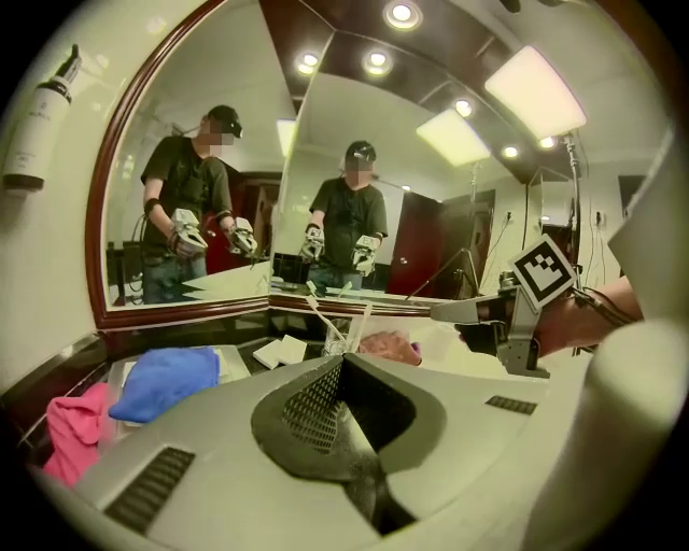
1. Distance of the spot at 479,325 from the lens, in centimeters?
18.6 cm.
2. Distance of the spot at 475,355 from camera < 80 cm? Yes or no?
Yes.
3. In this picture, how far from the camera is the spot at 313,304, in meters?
0.360 m.
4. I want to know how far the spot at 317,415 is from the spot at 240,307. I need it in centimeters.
34.7 cm.
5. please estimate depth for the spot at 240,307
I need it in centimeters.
34.0 cm.
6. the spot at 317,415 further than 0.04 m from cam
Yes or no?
Yes.
